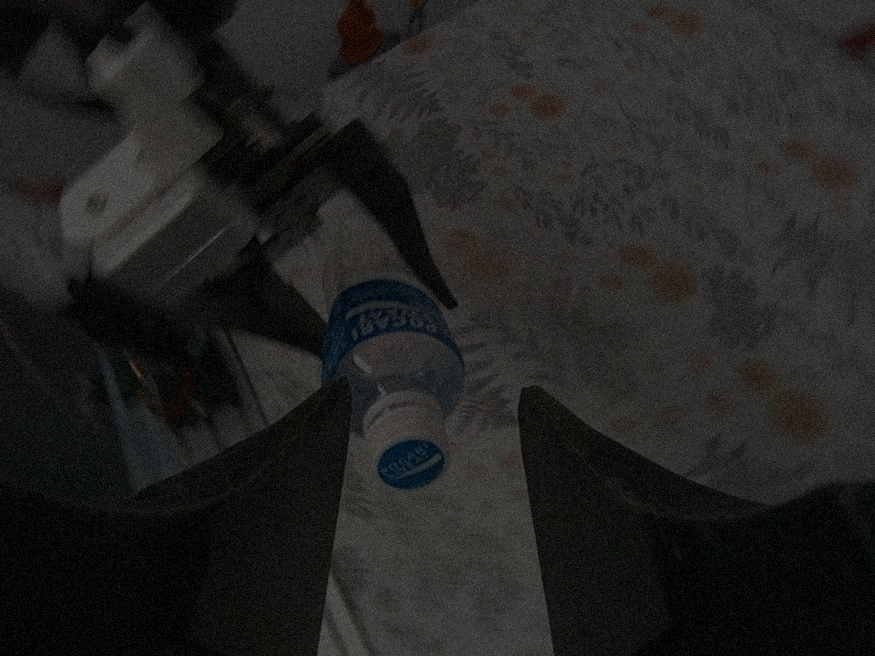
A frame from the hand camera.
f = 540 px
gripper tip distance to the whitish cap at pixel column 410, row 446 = 45 mm
